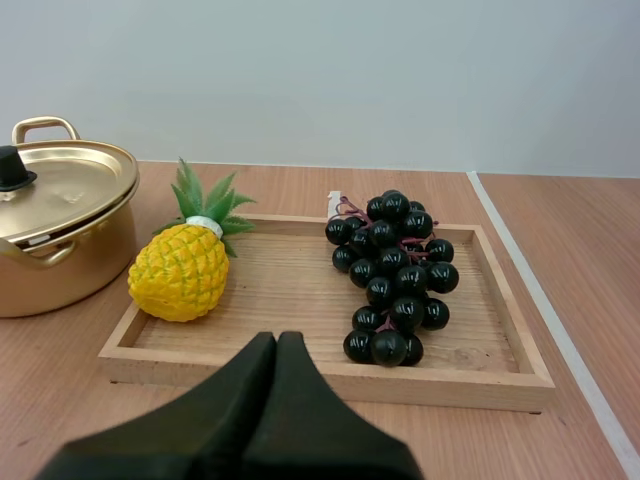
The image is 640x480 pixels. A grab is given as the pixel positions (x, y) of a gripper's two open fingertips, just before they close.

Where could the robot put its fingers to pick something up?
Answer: [[339, 276], [462, 288]]

